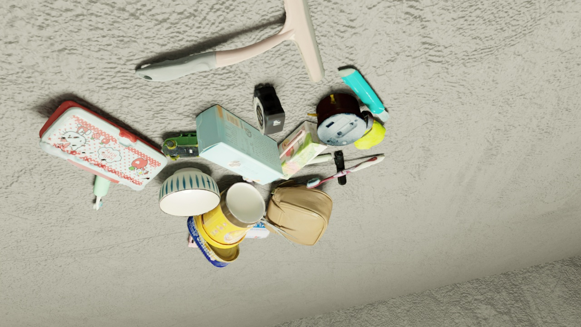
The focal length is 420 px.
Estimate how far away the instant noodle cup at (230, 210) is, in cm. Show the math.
Edges: (209, 238), (257, 190)
Real span parallel to the image plane ≈ 14.4 cm
Apparent span = √((257 - 209)² + (238 - 190)²) = 68 px
Distance = focal length · real span / apparent span = 420 · 14.4 / 68 = 88.9 cm
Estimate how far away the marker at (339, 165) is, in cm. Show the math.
Edges: (337, 150), (342, 185)
Real span parallel to the image plane ≈ 7.7 cm
Apparent span = √((342 - 337)² + (185 - 150)²) = 35 px
Distance = focal length · real span / apparent span = 420 · 7.7 / 35 = 92.4 cm
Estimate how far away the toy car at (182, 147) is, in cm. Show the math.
Edges: (162, 146), (197, 146)
Real span parallel to the image plane ≈ 6.1 cm
Apparent span = 197 - 162 = 35 px
Distance = focal length · real span / apparent span = 420 · 6.1 / 35 = 73.2 cm
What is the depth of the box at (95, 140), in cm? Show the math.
Edges: (47, 120), (156, 175)
Real span parallel to the image plane ≈ 19.1 cm
Apparent span = √((156 - 47)² + (175 - 120)²) = 122 px
Distance = focal length · real span / apparent span = 420 · 19.1 / 122 = 65.8 cm
